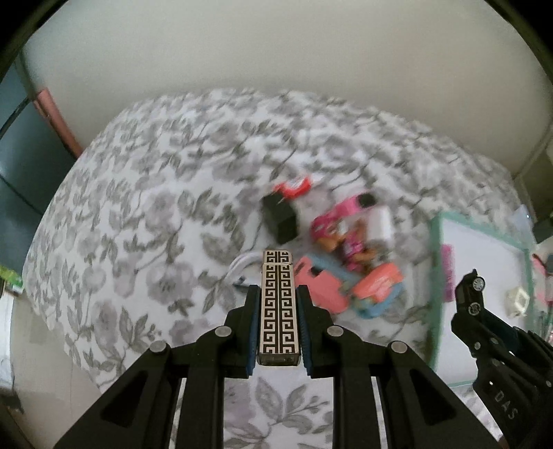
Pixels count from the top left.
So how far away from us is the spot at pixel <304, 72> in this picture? About 39.6 cm.
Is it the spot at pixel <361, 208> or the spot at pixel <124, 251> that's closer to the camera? The spot at pixel <361, 208>.
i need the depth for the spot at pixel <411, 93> About 34.3 cm.
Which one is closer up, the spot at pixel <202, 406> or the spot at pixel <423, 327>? The spot at pixel <202, 406>.
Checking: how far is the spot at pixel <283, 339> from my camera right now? About 8.2 cm.
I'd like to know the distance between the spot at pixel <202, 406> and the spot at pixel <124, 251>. About 31.0 cm.
